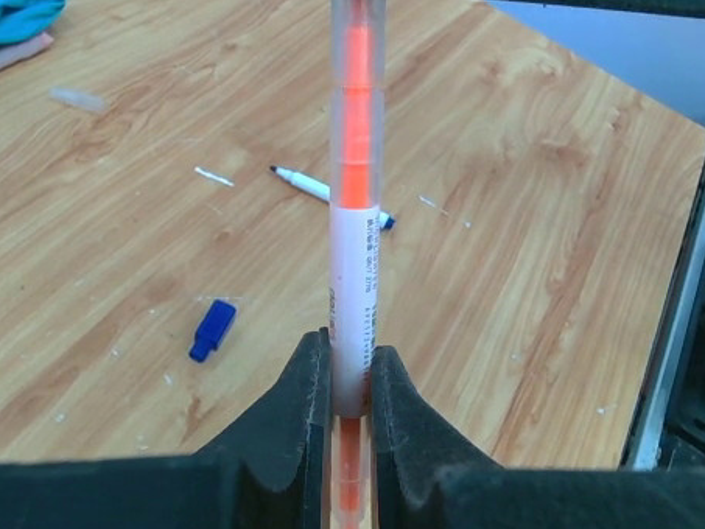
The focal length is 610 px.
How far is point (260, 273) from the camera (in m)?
0.349
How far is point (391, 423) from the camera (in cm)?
9.3
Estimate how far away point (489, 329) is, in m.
0.371
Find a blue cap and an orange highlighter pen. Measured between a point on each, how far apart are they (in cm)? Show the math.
Blue cap: pixel (220, 315), depth ≈ 31.4 cm
Orange highlighter pen: pixel (358, 11), depth ≈ 10.1 cm
Difference in the image plane ≈ 9.5 cm
Depth difference = 31.4 − 10.1 = 21.3 cm
Distance = √(difference in the image plane² + depth difference²) = √(9.5² + 21.3²) = 23.3 cm
